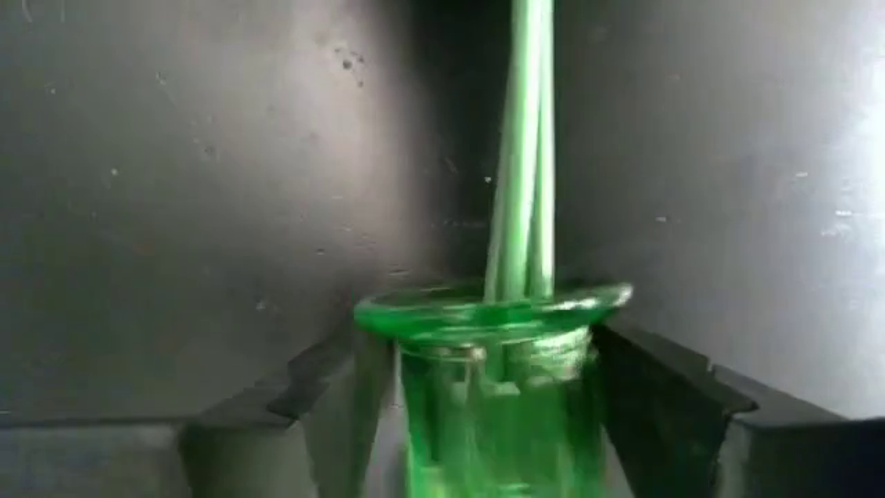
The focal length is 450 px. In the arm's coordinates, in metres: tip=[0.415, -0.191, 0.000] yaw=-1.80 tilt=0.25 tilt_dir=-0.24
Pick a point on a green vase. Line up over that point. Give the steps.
Green vase: at (499, 372)
Going straight down, the gripper lands at: (493, 326)
Error right in the image ≈ 0.000 m
Error up in the image ≈ -0.003 m
Image right, in the arm's axes = (cos(yaw), sin(yaw)) = (cos(-1.80), sin(-1.80)) = (-0.227, -0.974)
Image up, in the arm's axes = (-sin(yaw), cos(yaw)) = (0.974, -0.227)
Move = error right × image right + error up × image up = 0.000 × (-0.227, -0.974) + (-0.003) × (0.974, -0.227) = (-0.003, 0.001) m
Goal = tip + move = (0.415, -0.191) + (-0.003, 0.001) = (0.412, -0.190) m
Distance to move = √((-0.003)² + 0.001²) = 0.003 m
Already lined up (within 0.02 m)? 0.003 < 0.02, so yes
